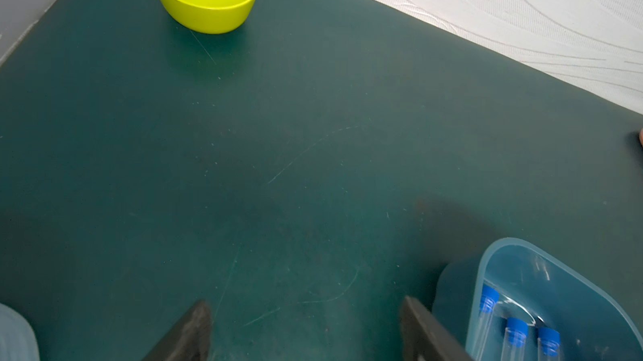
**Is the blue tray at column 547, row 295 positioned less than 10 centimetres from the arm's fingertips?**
Nope.

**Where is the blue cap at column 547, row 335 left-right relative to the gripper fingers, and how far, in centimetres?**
Right by 23.2 centimetres.

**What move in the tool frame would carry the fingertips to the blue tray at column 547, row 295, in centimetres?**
Right by 22.8 centimetres, then down by 13.0 centimetres, then forward by 11.3 centimetres.

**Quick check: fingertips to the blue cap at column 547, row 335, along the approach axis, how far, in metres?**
~0.100 metres.

